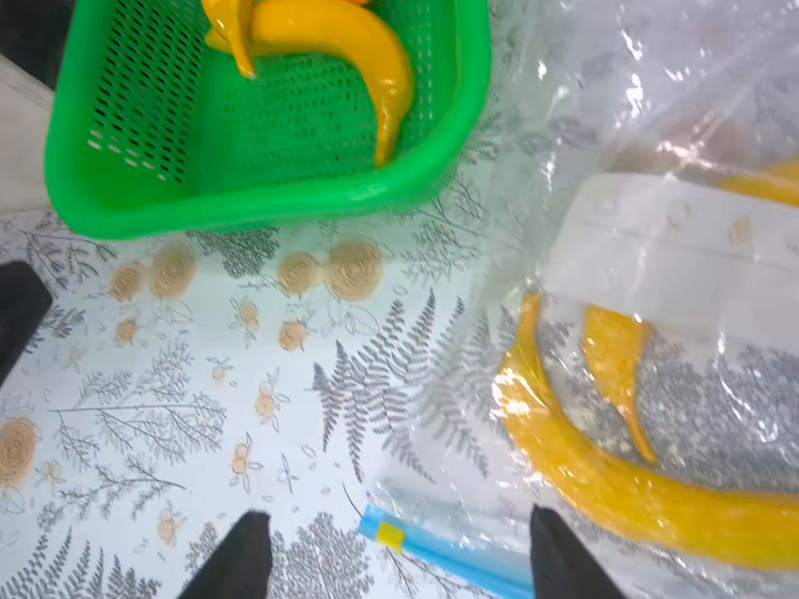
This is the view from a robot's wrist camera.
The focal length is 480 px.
Right now, the banana seen at (702, 513) is 19.0 cm from the gripper tips.
In the photo, the zip-top bag seen at (777, 425) is found to the right of the gripper.
From the viewpoint of this photo, the zip-top bag seen at (777, 425) is 22.8 cm away.
